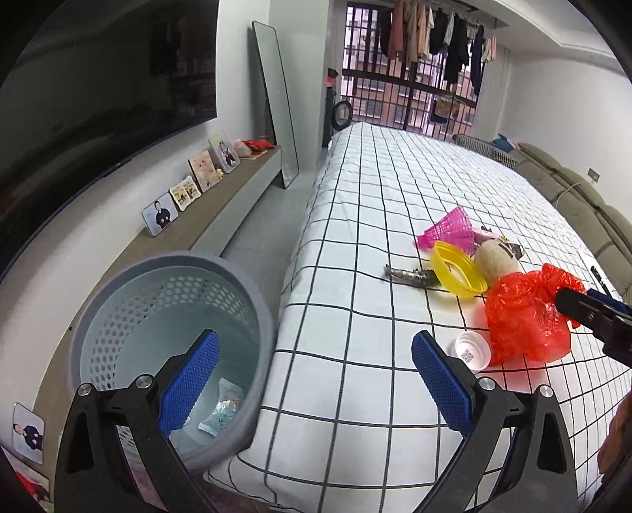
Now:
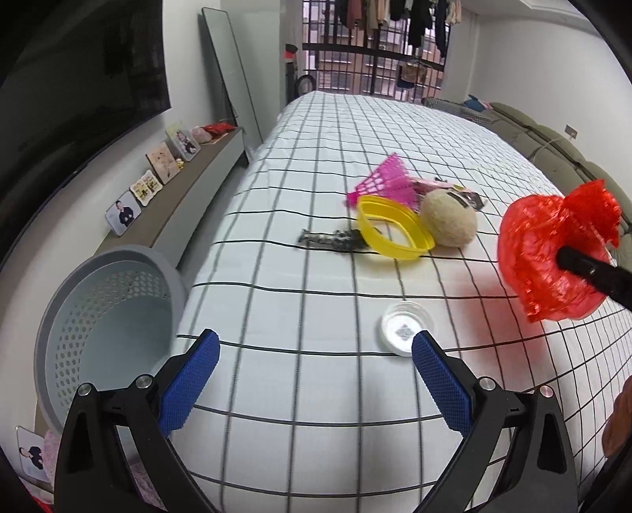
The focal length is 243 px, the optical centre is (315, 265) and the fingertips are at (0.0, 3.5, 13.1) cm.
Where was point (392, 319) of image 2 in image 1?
[458, 345]
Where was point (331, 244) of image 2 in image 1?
[411, 280]
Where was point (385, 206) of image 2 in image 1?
[449, 251]
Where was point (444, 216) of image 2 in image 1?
[496, 264]
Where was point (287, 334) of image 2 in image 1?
[383, 353]
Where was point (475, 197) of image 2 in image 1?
[516, 247]
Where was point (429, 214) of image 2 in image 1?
[485, 262]
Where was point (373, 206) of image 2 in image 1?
[441, 250]
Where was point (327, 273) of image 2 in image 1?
[409, 304]
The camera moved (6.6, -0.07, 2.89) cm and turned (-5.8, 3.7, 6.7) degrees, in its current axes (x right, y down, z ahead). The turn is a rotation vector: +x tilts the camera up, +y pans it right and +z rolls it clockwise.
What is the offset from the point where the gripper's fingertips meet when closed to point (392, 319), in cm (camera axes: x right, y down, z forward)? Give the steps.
In image 1: (458, 345)
Lens distortion: too large to triangulate
Depth by eye ≈ 16.2 cm
Right of the camera ≈ 5.4 cm
Down from the camera ≈ 3.8 cm
Offset = (right, down, depth) − fingertips = (5.4, 3.8, 16.2) − (0.0, 3.5, 13.1) = (5.4, 0.3, 3.1) cm
Between the fingers? no
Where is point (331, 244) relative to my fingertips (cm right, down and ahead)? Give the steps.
In image 1: (411, 280)
Lens distortion: too large to triangulate
Depth by eye ≈ 20.9 cm
Right of the camera = (x − centre x) × depth / focal length = (331 − 315) × 20.9 / 243 = 1.4 cm
Down from the camera = (y − centre y) × depth / focal length = (244 − 265) × 20.9 / 243 = -1.8 cm
Offset = (right, down, depth) − fingertips = (1.4, -1.8, 20.9) − (0.0, 3.5, 13.1) = (1.4, -5.3, 7.8) cm
Between the fingers? no
